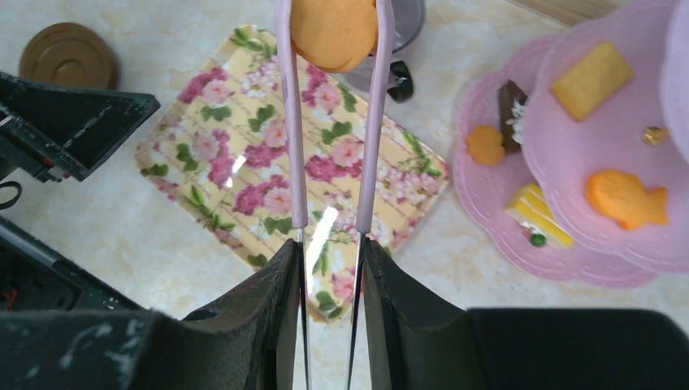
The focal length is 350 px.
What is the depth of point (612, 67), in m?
0.26
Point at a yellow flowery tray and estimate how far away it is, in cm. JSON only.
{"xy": [211, 154], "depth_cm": 39.6}
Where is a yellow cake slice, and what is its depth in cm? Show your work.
Pixel: (527, 209)
Endpoints: (516, 194), (573, 241)
Apparent size = sqrt((573 - 516)**2 + (241 - 194)**2) = 74 px
Physical size ~ 6.7 cm
Distance = focal length * physical size / apparent size = 350 * 6.7 / 74 = 31.7 cm
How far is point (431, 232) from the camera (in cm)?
37.0
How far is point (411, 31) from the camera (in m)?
0.31
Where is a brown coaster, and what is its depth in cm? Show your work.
Pixel: (67, 57)
Endpoints: (25, 50), (115, 59)
Apparent size = sqrt((115 - 25)**2 + (59 - 50)**2) = 90 px
Physical size ~ 11.1 cm
Distance = focal length * physical size / apparent size = 350 * 11.1 / 90 = 43.2 cm
